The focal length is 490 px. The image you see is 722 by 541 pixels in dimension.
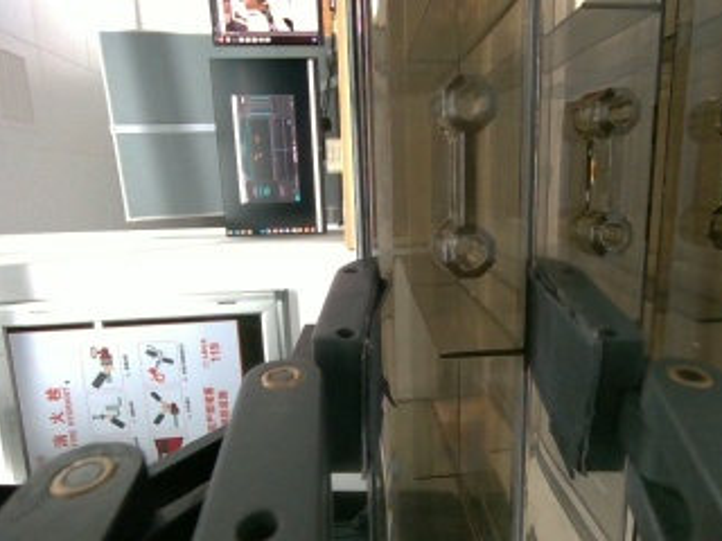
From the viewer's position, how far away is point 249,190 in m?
1.756

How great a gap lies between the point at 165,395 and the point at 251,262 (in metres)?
0.458

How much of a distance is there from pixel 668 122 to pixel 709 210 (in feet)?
0.077

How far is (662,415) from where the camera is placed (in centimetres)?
6.2

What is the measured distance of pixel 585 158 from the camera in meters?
0.105

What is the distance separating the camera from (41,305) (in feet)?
4.549

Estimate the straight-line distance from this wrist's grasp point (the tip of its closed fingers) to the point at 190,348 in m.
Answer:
1.414

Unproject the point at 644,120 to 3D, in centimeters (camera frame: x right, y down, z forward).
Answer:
(6.3, -3.4, 10.4)

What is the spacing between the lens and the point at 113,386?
1.431 meters

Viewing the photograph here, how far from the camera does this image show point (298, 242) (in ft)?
5.176

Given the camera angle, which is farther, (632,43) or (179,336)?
(179,336)

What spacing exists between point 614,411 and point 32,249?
76.27 inches

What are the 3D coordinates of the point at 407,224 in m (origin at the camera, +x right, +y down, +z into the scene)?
(0.009, -0.008, 0.089)

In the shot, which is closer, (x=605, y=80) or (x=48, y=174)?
(x=605, y=80)

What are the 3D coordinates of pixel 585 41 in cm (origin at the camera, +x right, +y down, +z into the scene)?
(4.6, -4.7, 9.5)

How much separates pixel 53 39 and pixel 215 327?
2202 mm

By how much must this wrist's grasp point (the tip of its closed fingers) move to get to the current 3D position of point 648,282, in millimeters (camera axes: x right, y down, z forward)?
(50, -5, 0)

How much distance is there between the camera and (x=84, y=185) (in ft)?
8.797

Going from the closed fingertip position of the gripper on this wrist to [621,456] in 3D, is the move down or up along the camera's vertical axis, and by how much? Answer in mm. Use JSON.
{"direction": "down", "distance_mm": 22}

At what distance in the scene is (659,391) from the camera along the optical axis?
6.4 cm

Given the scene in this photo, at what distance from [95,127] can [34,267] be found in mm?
1712

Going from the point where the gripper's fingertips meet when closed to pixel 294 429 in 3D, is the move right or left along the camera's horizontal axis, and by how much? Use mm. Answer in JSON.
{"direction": "left", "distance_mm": 28}

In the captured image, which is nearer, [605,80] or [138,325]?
[605,80]

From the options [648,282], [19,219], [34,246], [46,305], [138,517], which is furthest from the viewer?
[19,219]

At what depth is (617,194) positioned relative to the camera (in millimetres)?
104

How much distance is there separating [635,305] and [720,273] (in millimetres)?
23

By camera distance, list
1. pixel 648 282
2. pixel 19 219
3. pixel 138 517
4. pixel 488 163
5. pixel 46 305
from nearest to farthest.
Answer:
pixel 138 517 → pixel 488 163 → pixel 648 282 → pixel 46 305 → pixel 19 219
